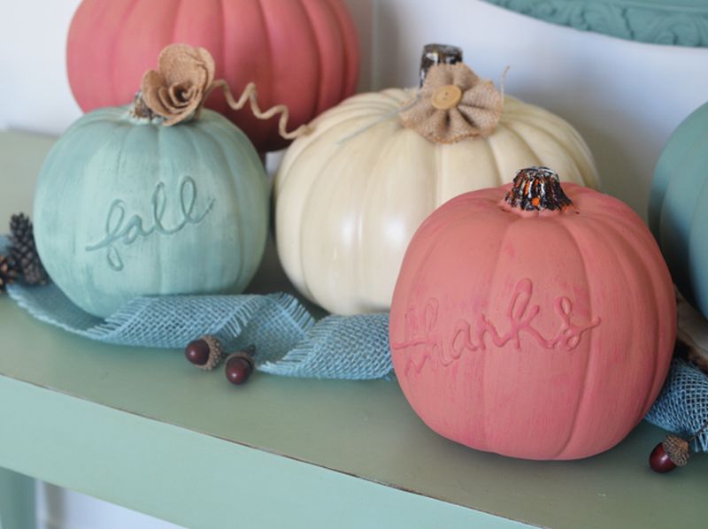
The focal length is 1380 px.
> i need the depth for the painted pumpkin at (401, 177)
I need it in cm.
112.9 centimetres
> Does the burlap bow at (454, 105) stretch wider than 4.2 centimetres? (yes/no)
yes
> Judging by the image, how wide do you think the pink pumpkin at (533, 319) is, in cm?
20.4 centimetres
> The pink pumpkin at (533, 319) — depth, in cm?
96.0 centimetres
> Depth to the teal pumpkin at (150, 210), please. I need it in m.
1.144 metres
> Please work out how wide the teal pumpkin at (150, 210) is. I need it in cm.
19.6 centimetres
